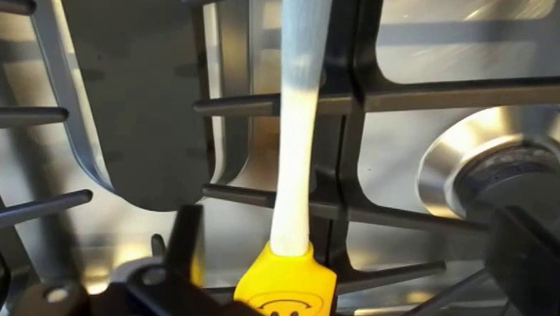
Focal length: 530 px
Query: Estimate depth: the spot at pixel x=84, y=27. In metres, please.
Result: ~0.259 metres
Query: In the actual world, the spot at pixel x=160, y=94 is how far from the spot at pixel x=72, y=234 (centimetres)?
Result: ~18.6 centimetres
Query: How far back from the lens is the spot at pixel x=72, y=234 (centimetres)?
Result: ~41.3 centimetres
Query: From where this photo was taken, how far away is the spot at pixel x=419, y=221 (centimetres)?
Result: ~31.1 centimetres
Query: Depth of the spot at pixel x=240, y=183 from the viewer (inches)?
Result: ~15.0 inches
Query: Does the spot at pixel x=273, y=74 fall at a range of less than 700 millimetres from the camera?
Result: yep
